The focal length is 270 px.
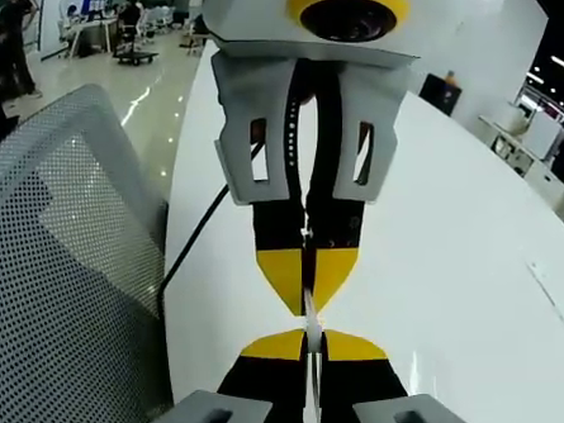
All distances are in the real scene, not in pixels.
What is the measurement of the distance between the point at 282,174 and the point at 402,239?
0.873 ft

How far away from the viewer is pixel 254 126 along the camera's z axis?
119mm

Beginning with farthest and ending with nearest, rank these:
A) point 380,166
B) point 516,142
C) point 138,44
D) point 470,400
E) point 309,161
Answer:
point 138,44 → point 516,142 → point 309,161 → point 470,400 → point 380,166

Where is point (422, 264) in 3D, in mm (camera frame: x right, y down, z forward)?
(178, 70, 303)

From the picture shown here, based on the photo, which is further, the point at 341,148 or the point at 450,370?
the point at 450,370

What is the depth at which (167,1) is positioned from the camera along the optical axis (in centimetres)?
397.8

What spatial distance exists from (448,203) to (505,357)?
313 millimetres

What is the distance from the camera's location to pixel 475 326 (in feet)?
0.779

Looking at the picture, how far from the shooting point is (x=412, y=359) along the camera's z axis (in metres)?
0.203

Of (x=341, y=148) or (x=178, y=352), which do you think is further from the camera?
(x=178, y=352)

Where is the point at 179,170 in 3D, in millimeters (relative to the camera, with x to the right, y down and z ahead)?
(-142, -55, 346)

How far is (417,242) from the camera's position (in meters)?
0.332

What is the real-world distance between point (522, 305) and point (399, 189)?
29.9 centimetres

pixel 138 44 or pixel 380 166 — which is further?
pixel 138 44

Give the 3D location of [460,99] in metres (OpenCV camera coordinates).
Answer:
(1.586, -1.009, 1.853)

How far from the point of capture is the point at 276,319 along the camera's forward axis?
218 mm

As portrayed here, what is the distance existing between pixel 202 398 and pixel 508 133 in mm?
2550

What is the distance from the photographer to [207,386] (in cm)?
16.1

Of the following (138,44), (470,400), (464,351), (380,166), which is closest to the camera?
(380,166)

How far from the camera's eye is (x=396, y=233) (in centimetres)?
33.7

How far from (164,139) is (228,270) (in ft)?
6.630

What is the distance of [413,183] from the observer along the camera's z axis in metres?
0.460

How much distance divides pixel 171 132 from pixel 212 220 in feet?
6.770
